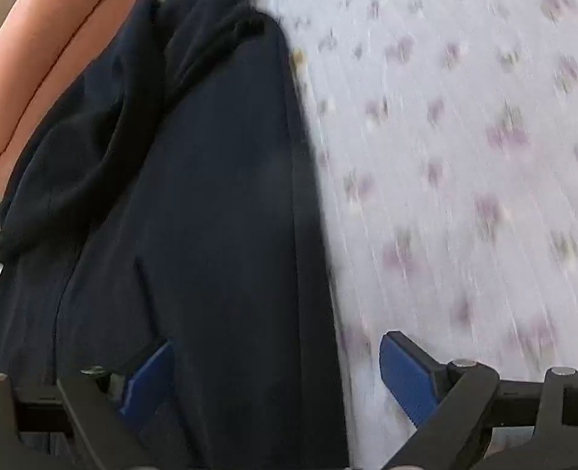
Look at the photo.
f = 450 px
How much is the distance from the peach pillows seen at <77, 13> to the spot at <130, 141>? Report lengths in inches. Just the number.

15.2

camera to the spot at <222, 50> distance pls
Report lengths in inches. Just the number.

12.9

Is it the spot at <52, 56> or the spot at <547, 241> that's farther from the camera?

spot at <52, 56>

Would you say the spot at <91, 180> or the peach pillows seen at <77, 13> is farther from the camera?

peach pillows seen at <77, 13>

How far does the spot at <487, 343> lie from the point of view of this shot? Report lengths in inches. Just the number.

5.3

How far back from the lens is the spot at <130, 141>? Report lengths in inches. Just the number.

13.6

Quick one: depth of the spot at <52, 220>? Report lengths in inches. Just the number.

14.5

